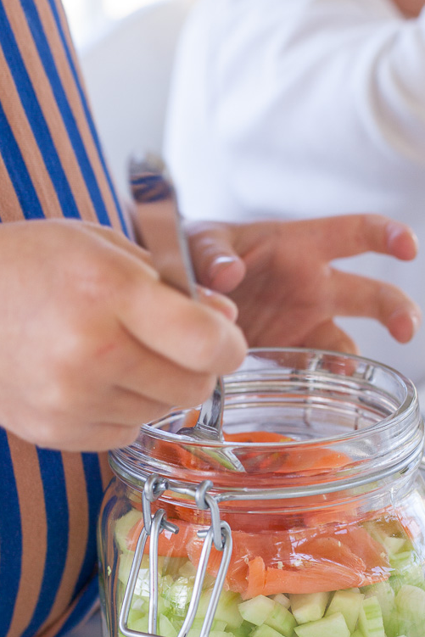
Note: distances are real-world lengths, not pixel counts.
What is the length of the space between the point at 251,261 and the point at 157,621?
0.22 meters

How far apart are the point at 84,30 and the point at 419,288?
0.94 metres

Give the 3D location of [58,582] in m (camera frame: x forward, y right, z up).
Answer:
(0.43, -0.06, -0.10)

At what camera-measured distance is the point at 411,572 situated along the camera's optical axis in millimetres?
354

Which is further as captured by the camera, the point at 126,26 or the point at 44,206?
the point at 126,26

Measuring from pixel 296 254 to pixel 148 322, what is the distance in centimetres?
26

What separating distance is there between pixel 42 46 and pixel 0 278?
0.20 meters

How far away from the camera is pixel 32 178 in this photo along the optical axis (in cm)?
43

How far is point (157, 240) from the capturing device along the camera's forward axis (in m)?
0.27

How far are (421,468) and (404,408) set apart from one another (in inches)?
2.5

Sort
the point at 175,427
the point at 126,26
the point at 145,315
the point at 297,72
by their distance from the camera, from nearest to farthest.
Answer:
the point at 145,315
the point at 175,427
the point at 297,72
the point at 126,26

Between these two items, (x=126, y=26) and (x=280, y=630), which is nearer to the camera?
(x=280, y=630)

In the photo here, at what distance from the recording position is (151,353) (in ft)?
0.89

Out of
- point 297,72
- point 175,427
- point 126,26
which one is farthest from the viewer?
point 126,26

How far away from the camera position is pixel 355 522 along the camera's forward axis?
1.15 feet

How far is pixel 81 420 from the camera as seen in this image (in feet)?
0.93

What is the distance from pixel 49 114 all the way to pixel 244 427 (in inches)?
5.7

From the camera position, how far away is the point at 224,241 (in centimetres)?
49

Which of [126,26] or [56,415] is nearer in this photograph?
[56,415]

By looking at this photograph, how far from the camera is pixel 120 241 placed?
0.31 m

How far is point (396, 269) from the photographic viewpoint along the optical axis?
1012 mm

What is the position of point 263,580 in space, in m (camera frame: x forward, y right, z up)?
(0.33, 0.02, -0.08)

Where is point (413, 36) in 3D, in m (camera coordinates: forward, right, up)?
(0.86, 0.15, 0.21)
